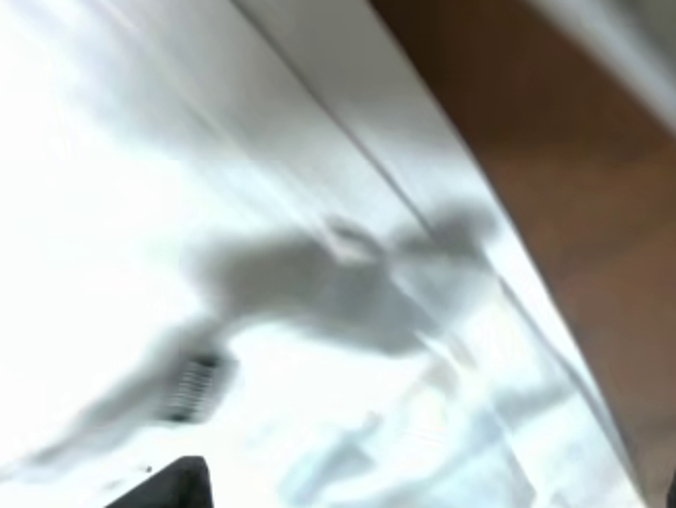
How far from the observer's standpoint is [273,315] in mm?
188

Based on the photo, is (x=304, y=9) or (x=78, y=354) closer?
(x=304, y=9)

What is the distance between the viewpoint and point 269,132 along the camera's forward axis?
184 millimetres

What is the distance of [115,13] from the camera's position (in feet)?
0.60

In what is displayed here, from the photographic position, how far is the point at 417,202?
0.18 metres

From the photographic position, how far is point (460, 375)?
7.33 inches

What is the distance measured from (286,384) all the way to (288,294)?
25 mm

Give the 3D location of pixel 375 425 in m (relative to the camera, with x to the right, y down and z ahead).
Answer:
(0.011, 0.049, 0.193)

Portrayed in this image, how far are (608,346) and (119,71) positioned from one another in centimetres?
15.1

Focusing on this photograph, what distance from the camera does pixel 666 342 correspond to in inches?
7.04

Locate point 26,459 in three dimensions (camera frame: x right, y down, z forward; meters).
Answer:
(-0.088, 0.059, 0.207)

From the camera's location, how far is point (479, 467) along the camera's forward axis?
0.19 m

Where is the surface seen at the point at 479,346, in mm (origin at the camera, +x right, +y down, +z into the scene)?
(40, 26, 185)

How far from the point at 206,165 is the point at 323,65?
0.134ft

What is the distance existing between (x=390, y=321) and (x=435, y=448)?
42 millimetres

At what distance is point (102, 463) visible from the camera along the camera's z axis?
204 mm

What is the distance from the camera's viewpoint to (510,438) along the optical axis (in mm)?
188

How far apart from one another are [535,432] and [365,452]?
49 millimetres

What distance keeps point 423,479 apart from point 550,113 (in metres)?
0.11

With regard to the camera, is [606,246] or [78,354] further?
[78,354]

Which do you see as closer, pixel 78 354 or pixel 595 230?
pixel 595 230
